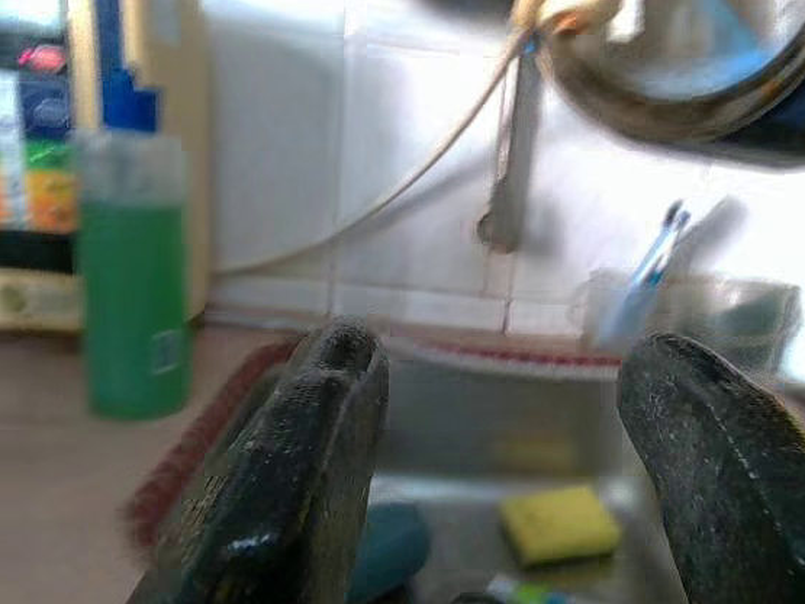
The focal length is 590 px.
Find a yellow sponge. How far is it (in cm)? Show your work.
Pixel: (557, 524)
Opposite edges: (509, 534), (612, 517)
Span in the image = sqrt((612 - 509)^2 + (534 - 517)^2) = 104 px
Real span: about 10.0 cm
Depth = focal length * real span / span in the image = 590 * 10.0 / 104 = 56.7 cm
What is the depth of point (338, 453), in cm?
6.8
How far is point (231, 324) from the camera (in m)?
0.536
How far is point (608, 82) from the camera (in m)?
0.514
